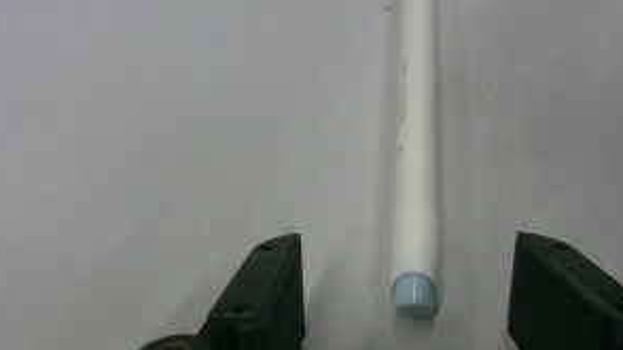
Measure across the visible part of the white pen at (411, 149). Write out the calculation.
True size: about 1.1 cm
Edges: (397, 149), (435, 149)
Size in pixels = 435 - 397 = 38 px
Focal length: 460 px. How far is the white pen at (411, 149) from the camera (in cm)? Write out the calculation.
Depth = focal length * true size / size in pixels = 460 * 1.1 / 38 = 13.3 cm
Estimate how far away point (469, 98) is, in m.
0.17
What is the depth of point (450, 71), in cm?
17.3
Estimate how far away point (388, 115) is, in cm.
15.9
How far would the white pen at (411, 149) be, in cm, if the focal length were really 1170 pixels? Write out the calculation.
Depth = focal length * true size / size in pixels = 1170 * 1.1 / 38 = 33.9 cm
